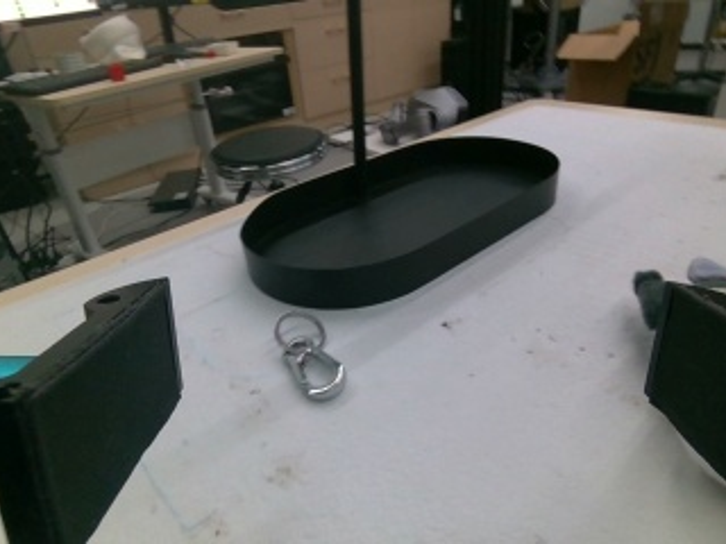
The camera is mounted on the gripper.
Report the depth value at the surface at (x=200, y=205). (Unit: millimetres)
2170 mm
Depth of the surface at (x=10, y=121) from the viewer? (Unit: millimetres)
2176 mm
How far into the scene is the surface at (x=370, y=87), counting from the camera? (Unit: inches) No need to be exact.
121 in
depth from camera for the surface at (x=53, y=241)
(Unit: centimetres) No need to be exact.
186 cm
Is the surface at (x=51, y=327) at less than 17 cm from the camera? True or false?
false
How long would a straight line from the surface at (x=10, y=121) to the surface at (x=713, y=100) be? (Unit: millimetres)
2877 mm
